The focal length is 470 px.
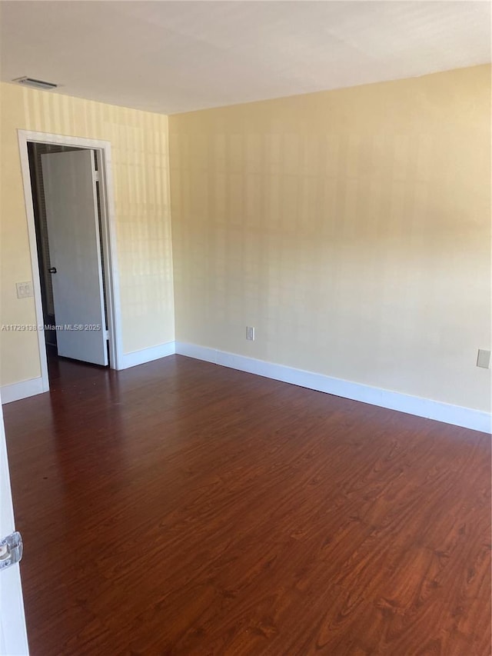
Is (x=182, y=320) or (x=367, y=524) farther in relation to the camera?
(x=182, y=320)

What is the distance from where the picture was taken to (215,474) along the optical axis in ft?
9.16

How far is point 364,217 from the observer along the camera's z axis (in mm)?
3547

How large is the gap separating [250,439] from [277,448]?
22 centimetres

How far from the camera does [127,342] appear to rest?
4.65 m

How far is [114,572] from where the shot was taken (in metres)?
2.03

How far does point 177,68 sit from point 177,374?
2.62m

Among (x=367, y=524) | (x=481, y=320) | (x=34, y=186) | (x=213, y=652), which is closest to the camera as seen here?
(x=213, y=652)

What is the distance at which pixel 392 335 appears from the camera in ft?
11.8

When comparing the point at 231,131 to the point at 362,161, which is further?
the point at 231,131

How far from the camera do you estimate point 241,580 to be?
78.7 inches

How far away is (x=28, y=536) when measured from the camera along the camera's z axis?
225cm

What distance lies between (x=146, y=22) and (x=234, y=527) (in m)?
2.45

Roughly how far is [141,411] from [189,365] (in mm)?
1133

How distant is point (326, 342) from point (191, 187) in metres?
2.02

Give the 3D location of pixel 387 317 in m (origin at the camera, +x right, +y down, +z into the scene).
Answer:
(1.08, -0.08, 3.58)

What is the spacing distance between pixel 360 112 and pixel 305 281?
134 cm

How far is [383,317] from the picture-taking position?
3.60 metres

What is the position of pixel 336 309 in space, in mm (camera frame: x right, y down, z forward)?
(744, -152, 3842)

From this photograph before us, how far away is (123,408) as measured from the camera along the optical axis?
3723 mm

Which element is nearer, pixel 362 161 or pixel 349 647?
pixel 349 647

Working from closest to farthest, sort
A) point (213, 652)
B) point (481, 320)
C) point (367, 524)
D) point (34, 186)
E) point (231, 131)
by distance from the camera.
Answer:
point (213, 652)
point (367, 524)
point (481, 320)
point (231, 131)
point (34, 186)

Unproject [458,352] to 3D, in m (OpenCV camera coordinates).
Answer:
(1.51, 0.17, 3.31)
